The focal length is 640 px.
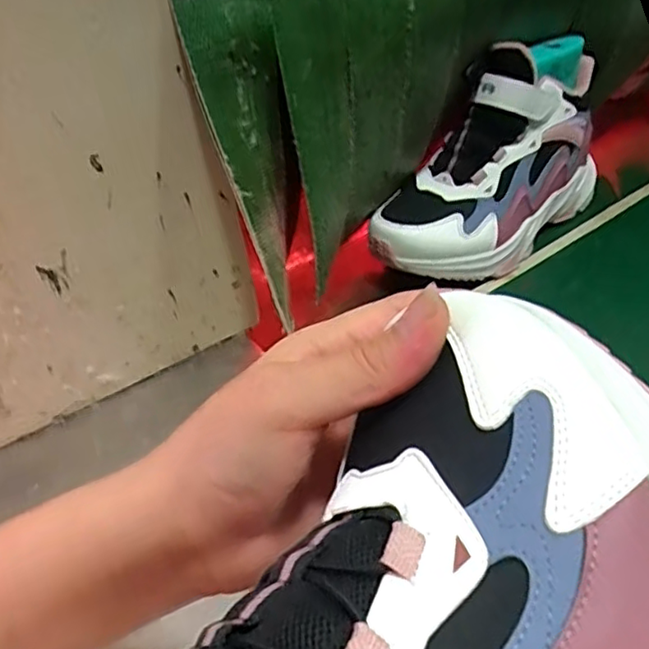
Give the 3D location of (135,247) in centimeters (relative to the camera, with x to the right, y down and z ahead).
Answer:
(-10.8, -4.4, 36.3)

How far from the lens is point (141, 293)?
384mm

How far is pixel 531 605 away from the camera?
0.136 meters

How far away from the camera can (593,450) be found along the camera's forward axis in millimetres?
155

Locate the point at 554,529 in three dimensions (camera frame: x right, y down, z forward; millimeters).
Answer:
(52, 47, 145)

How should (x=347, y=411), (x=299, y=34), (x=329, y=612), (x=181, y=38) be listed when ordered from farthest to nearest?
(x=299, y=34) > (x=181, y=38) > (x=347, y=411) > (x=329, y=612)

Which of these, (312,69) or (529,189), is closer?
(312,69)

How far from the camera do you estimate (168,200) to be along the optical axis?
36.3 centimetres

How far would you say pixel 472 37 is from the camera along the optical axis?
45.2cm

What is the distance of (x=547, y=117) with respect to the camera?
502 mm

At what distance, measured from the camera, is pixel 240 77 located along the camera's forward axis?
347 millimetres

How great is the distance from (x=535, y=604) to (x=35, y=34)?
0.261 metres

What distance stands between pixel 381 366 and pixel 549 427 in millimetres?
52

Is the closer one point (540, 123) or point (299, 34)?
point (299, 34)

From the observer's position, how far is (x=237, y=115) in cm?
35.4

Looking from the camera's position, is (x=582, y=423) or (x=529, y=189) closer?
(x=582, y=423)

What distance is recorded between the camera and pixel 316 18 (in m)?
0.357

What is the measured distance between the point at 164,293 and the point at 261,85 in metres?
0.135

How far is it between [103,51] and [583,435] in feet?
0.970

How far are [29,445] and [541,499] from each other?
334 millimetres

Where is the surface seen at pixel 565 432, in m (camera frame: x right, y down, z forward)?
(0.060, 0.027, 0.158)

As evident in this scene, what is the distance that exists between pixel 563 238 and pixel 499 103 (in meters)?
0.133

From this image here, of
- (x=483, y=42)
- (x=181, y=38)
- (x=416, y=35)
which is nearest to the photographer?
(x=181, y=38)
